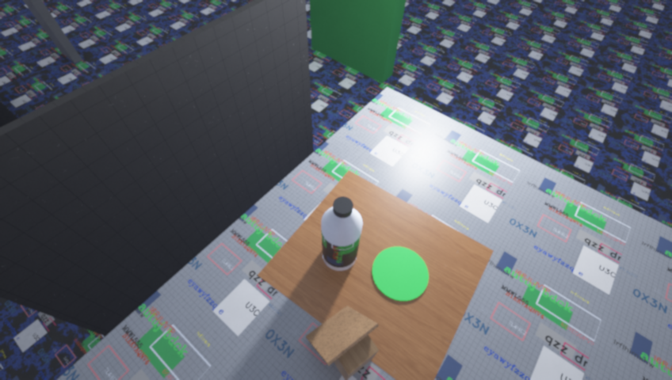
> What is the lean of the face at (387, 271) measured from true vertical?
90 degrees
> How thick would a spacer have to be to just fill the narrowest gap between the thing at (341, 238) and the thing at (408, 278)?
3 centimeters
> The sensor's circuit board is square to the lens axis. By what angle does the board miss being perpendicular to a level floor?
55 degrees
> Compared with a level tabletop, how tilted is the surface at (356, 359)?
0 degrees
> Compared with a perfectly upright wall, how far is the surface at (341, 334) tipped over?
33 degrees
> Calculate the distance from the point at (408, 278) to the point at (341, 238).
18 centimeters
